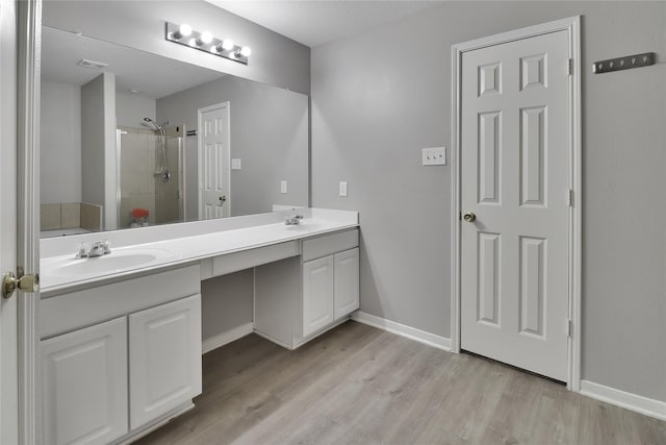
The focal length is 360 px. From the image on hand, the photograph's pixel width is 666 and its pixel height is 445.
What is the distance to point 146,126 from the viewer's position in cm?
212

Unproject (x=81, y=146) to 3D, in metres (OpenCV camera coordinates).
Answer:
(-1.27, -0.38, 1.84)

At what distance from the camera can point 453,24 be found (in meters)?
2.35

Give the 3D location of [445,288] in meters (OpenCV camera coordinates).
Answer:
(0.78, 0.45, 2.50)

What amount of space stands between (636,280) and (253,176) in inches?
94.1

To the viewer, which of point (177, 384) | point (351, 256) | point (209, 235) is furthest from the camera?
point (351, 256)

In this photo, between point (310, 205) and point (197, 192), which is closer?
point (197, 192)

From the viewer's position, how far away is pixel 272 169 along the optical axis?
2.87 m

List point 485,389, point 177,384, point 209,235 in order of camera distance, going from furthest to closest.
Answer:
point 209,235
point 485,389
point 177,384

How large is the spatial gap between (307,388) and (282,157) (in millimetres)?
1730

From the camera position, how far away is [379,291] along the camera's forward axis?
2.87 metres

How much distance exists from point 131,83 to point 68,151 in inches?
20.2

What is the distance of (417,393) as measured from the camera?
79.3 inches

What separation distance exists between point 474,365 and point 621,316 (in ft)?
2.77

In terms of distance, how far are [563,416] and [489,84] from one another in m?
1.86

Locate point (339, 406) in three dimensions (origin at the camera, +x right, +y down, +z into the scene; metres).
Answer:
(0.04, 0.96, 1.90)

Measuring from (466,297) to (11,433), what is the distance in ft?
7.39

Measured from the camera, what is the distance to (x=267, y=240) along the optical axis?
7.25ft

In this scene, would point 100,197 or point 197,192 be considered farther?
point 197,192

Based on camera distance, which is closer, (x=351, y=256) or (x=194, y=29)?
(x=194, y=29)

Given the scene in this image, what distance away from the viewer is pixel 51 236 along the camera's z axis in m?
1.76

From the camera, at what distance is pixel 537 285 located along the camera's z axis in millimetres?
2123

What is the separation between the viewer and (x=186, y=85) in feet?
7.39
